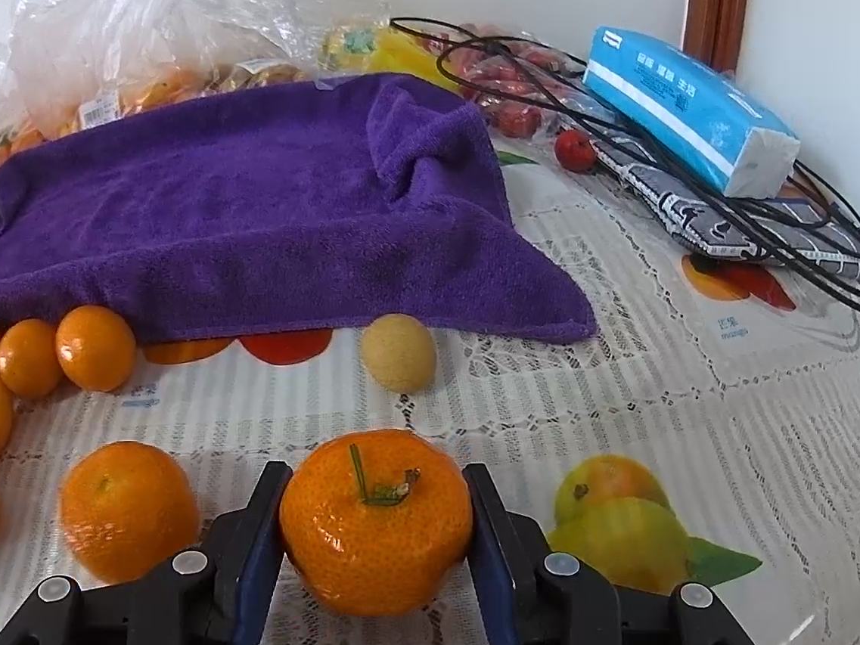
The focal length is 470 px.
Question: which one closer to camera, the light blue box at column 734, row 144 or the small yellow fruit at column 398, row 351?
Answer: small yellow fruit

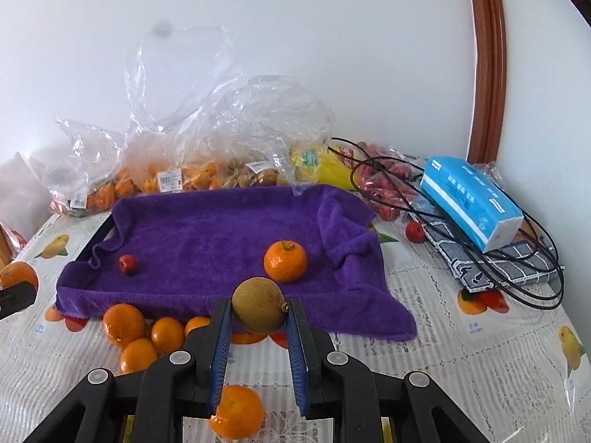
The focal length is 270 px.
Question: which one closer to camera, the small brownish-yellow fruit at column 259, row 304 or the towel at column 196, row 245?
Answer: small brownish-yellow fruit

